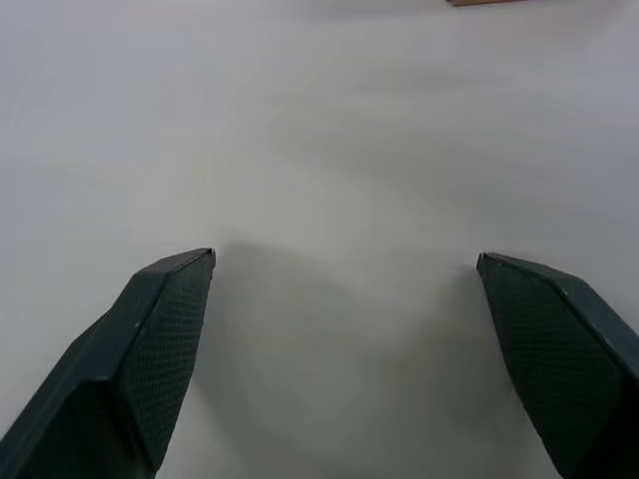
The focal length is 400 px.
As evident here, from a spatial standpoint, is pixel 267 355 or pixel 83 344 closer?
pixel 83 344

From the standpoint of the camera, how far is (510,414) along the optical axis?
3.31 inches

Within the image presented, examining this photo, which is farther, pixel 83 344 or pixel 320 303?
pixel 320 303

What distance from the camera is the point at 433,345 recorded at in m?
0.094

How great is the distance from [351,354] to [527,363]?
0.037 metres

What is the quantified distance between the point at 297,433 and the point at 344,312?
30mm

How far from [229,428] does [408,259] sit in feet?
0.196

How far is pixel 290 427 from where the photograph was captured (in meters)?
0.086

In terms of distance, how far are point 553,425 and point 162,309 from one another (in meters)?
0.072

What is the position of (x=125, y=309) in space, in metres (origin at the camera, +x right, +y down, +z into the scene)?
(-0.032, 0.011, 0.064)

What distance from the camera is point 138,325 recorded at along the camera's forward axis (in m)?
0.061

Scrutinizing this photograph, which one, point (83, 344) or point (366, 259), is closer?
point (83, 344)

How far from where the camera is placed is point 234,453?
8.3 cm

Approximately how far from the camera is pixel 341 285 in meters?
0.102

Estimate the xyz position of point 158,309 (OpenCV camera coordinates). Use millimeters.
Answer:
(-27, 12, 67)

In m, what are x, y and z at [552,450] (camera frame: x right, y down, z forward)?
(0.040, 0.036, 0.067)

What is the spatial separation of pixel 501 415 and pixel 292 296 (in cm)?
5.5

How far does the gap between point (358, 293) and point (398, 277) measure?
0.011 meters

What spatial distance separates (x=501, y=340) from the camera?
8.5 centimetres

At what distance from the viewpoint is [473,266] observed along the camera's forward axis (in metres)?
0.103

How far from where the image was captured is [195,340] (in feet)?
0.270
